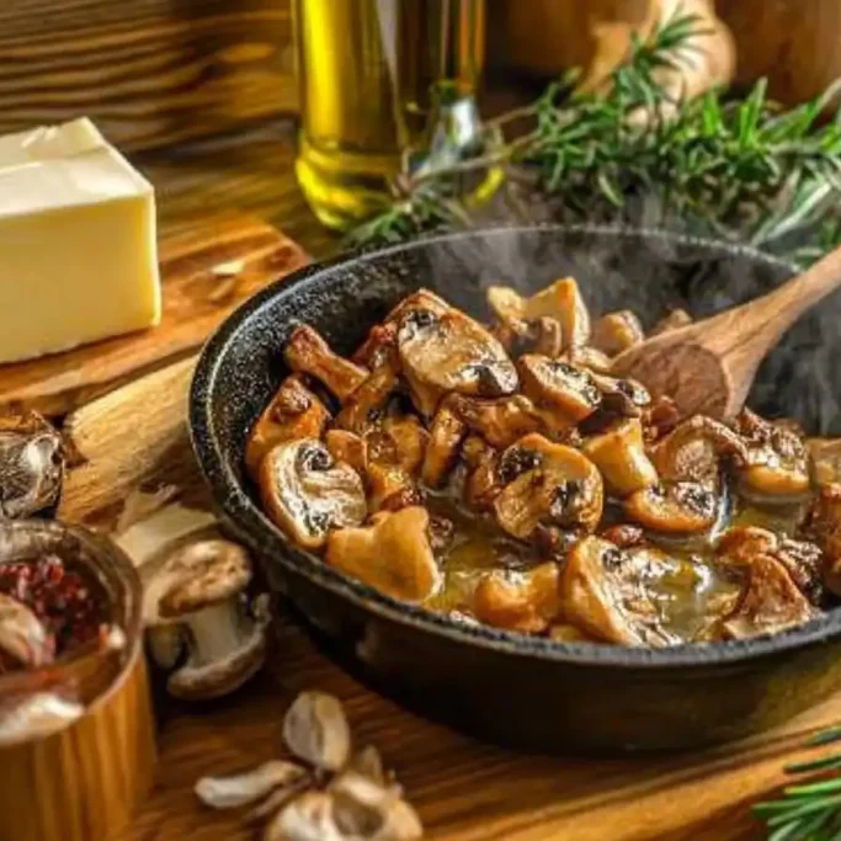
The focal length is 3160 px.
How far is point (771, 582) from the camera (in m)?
0.96
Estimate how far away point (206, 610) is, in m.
0.94
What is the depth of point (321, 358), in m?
1.03
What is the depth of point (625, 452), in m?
1.00
